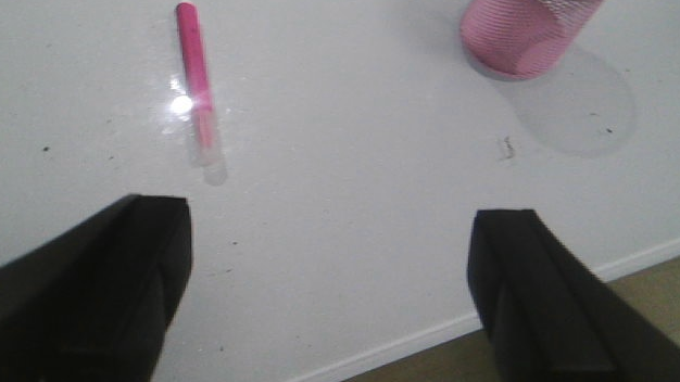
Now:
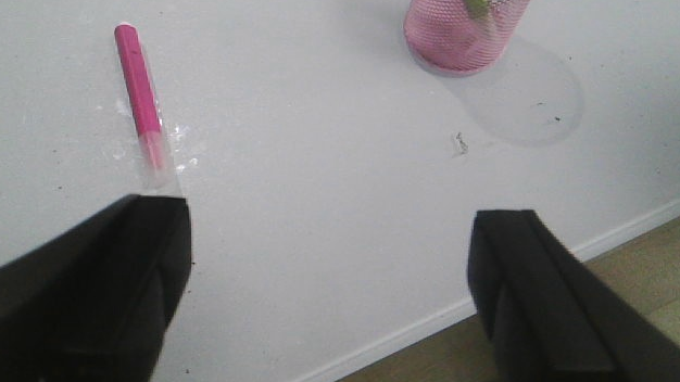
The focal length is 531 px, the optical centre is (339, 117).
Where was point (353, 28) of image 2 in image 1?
[407, 24]
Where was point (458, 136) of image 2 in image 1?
[506, 140]
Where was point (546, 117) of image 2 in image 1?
[598, 128]
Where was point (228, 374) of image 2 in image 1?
[263, 354]
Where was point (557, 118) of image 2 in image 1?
[609, 130]
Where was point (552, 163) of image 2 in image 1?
[601, 176]
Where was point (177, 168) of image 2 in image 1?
[225, 149]
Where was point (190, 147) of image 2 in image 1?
[239, 128]
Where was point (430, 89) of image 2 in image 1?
[481, 91]
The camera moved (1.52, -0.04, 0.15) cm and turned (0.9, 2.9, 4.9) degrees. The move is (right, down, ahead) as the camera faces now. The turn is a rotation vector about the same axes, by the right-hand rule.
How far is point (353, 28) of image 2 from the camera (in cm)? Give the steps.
Match in image 1: (407, 24)
Lens distortion: small
Without the rotation = (407, 24) rotated by (-0.9, -2.9, -4.9) degrees = (372, 29)
Parallax in x = 372 - 353 = 19 px
Pixels from centre = 372 - 339 = 33 px
Depth = (focal length * move right - pixels from centre * move ahead) / parallax = (531 * 1.52 - 33 * 0.15) / 19 = (807.12 - 4.95) / 19 = 802.17 / 19 = 42.2 cm
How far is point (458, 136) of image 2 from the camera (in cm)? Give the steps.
Match in image 1: (506, 140)
Lens distortion: small
Without the rotation = (506, 140) rotated by (-0.9, -2.9, -4.9) degrees = (479, 135)
Parallax in x = 479 - 458 = 21 px
Pixels from centre = 479 - 339 = 140 px
Depth = (focal length * move right - pixels from centre * move ahead) / parallax = (531 * 1.52 - 140 * 0.15) / 21 = (807.12 - 21) / 21 = 786.12 / 21 = 37.4 cm
